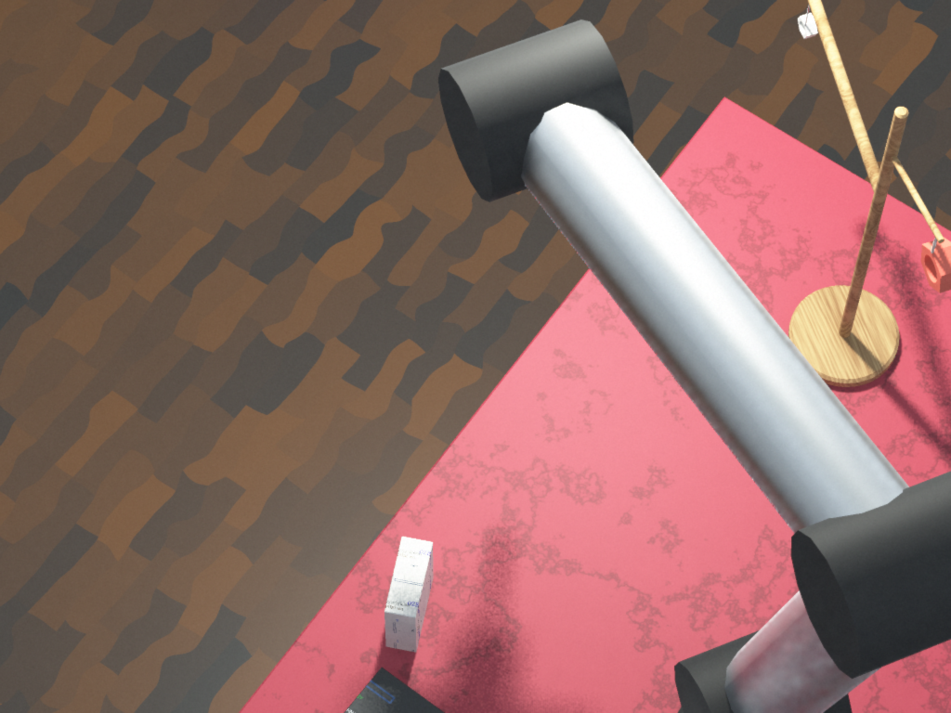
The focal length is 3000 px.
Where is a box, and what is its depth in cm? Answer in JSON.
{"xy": [409, 594], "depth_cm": 264.5}
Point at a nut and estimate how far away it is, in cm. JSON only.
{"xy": [809, 26], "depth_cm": 268.4}
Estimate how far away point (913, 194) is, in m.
2.516
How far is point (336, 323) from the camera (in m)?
3.602
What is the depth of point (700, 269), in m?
2.126
